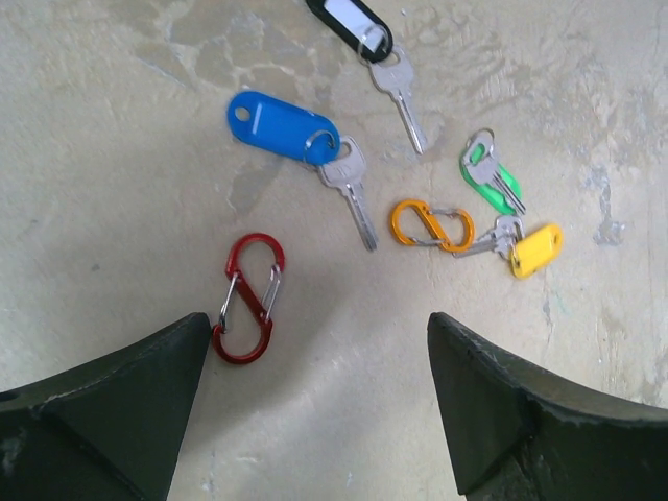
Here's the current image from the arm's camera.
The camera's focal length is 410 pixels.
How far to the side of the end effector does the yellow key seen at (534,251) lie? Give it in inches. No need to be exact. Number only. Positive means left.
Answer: -5
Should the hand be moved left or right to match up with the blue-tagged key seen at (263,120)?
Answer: left
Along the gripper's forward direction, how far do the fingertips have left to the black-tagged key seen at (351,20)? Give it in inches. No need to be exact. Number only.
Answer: 5
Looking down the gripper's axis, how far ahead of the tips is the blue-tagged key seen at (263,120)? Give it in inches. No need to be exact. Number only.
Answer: 3
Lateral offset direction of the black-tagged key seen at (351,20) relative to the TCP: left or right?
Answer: right
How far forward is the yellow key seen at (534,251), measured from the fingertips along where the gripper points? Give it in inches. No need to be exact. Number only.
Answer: 3
